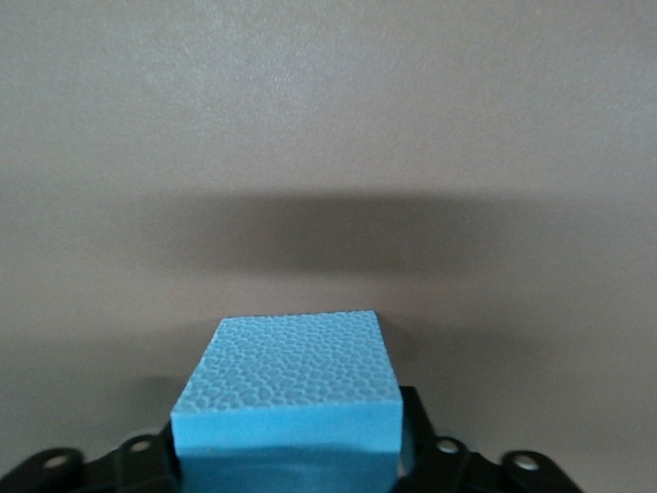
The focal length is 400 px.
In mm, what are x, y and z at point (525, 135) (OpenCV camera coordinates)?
(67, -40, 137)

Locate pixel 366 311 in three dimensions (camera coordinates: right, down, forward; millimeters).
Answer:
(14, 24, 154)

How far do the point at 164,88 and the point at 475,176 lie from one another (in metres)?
0.108

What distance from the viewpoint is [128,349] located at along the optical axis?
0.152 m

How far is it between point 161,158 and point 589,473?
0.749ft

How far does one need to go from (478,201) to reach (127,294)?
0.432 feet

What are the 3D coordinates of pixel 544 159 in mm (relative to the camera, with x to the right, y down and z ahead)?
(75, -32, 140)

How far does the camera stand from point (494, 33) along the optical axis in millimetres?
127

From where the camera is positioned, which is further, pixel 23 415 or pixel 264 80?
pixel 23 415

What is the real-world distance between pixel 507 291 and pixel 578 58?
0.084 m

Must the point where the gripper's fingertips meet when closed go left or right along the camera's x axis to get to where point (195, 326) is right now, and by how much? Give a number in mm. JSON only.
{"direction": "left", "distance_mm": 41}

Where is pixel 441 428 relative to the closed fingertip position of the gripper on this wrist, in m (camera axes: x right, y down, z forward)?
(0.058, 0.015, 0.009)

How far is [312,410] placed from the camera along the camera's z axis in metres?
0.105

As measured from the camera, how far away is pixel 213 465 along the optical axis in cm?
10.8

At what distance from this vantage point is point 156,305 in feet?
0.481

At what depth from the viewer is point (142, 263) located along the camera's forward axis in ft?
0.464

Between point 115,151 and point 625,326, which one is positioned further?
point 625,326

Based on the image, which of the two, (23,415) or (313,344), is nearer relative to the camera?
(313,344)

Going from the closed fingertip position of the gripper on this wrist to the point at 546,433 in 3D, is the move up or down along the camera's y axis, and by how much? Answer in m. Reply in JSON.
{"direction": "down", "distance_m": 0.019}

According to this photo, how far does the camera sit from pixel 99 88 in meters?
0.124

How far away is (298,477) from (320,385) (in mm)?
26

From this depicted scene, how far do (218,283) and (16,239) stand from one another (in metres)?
0.070

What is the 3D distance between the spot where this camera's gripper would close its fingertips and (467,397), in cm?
6.8

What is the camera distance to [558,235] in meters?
0.148

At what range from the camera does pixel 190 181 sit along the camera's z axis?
0.443 feet
